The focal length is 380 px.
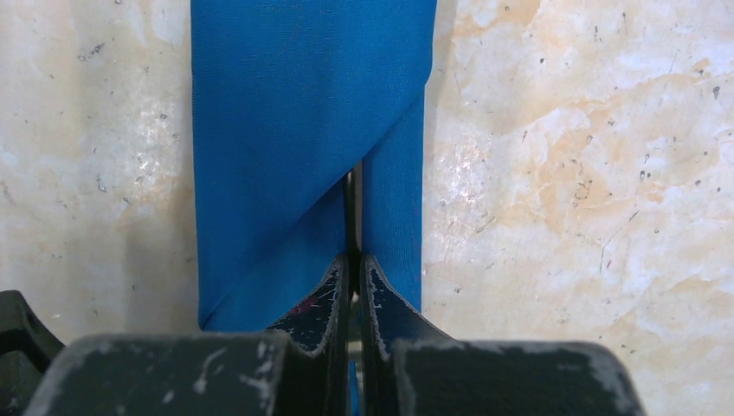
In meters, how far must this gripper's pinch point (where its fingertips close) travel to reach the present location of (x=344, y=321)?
0.059

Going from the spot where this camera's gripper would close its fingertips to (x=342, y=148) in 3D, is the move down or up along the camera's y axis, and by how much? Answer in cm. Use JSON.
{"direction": "up", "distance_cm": 4.4}

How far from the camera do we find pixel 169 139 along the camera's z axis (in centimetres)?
15.0

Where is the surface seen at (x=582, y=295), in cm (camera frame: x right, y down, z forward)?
(9.7, 3.8, 16.9)

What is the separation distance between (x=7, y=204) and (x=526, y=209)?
0.717 ft

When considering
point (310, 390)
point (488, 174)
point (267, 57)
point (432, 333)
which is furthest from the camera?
point (488, 174)

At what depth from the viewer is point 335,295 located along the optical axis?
0.099 metres

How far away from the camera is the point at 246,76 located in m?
0.134

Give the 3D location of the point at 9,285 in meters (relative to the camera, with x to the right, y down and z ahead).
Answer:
(-0.157, 0.033, 0.163)

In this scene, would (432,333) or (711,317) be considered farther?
(711,317)

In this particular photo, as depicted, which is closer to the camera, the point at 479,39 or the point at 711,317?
the point at 479,39

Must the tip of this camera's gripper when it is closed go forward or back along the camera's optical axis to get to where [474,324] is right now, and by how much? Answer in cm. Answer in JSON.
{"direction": "forward", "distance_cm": 2.2}

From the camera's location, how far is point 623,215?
16.1cm

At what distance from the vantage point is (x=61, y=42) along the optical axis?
0.141 meters

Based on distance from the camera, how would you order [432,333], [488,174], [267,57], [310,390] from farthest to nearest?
1. [488,174]
2. [267,57]
3. [432,333]
4. [310,390]

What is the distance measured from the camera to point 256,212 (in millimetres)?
145

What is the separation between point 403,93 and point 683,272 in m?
0.150

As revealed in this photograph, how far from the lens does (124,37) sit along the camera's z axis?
0.464 feet

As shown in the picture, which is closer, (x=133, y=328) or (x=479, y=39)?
(x=479, y=39)

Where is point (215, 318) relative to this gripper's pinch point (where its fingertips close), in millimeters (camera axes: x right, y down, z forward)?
(-59, 24, 5)

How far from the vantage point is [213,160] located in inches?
5.54

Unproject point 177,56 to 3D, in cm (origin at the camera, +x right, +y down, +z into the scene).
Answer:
(-7.4, -5.9, 14.3)

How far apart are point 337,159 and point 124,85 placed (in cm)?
8.9

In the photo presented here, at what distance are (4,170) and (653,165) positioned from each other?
0.269 m

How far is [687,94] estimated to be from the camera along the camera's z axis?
0.492ft

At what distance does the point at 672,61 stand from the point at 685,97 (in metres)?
0.016
